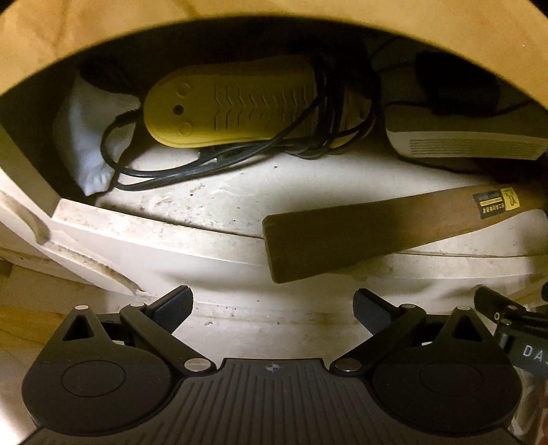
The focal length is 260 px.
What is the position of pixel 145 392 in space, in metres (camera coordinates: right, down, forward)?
(-0.030, 0.038, 0.046)

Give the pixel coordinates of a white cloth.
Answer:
[85, 144]

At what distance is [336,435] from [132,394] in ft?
0.15

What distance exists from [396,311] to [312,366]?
0.05m

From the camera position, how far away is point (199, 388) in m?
0.05

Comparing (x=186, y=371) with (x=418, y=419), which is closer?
(x=418, y=419)

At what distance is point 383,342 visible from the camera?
6.9 centimetres

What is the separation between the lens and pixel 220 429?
3.9 centimetres

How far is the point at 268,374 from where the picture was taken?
0.190ft

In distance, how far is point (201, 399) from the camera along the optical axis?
4.7 centimetres

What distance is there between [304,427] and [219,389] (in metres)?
0.02

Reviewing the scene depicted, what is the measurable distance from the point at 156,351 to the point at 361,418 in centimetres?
5.9

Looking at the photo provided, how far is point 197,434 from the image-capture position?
0.04 metres

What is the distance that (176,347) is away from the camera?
0.223ft

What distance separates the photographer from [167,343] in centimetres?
7.0

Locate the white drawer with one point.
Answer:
[144, 236]

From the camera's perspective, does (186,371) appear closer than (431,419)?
No

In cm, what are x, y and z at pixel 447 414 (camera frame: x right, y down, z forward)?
(3.8, 4.0, 3.5)
